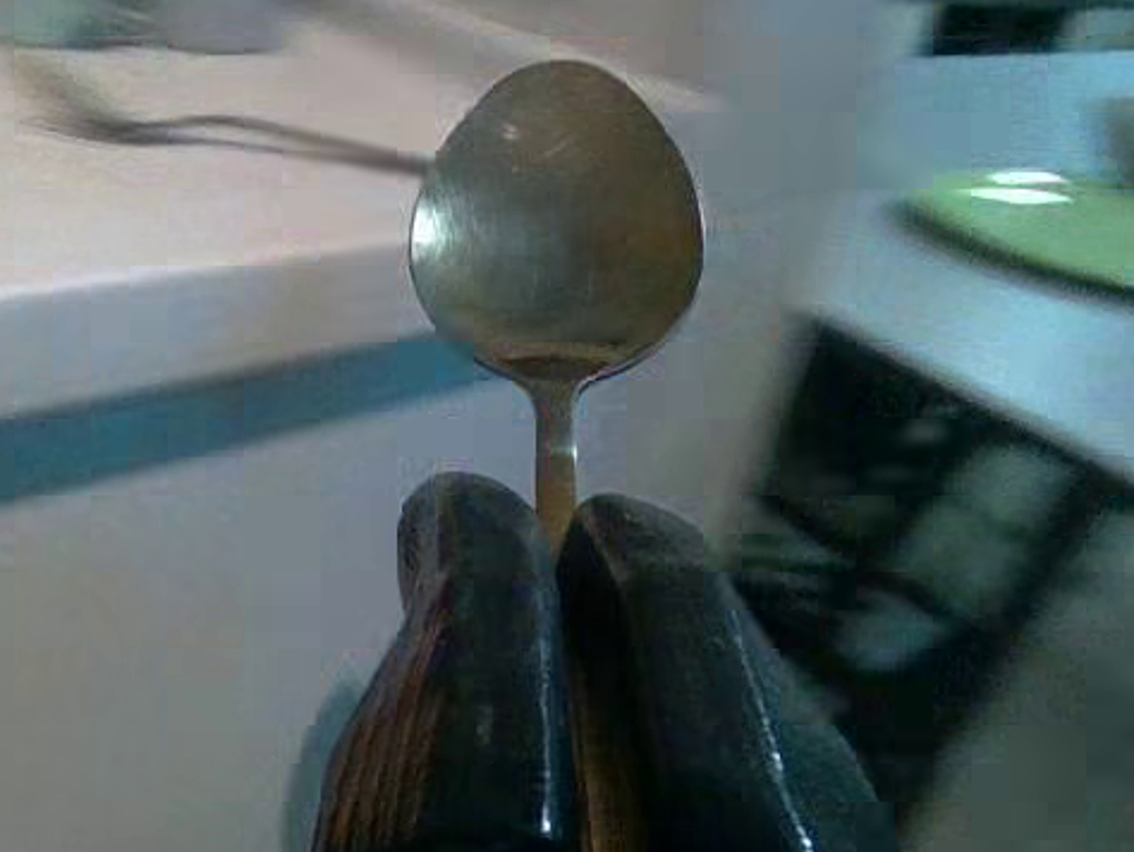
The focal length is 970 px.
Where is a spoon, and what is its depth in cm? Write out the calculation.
Position in the image: (556, 209)
Opposite edges: (410, 218), (654, 351)
Apparent size = √((654 − 410)² + (351 − 218)²) = 278 px
Real size ≈ 4.0 cm
Depth = focal length × real size ÷ apparent size = 970 × 4.0 ÷ 278 = 14.0 cm
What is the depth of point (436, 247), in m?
0.137
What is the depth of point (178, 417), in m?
0.287
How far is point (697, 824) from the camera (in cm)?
5.7
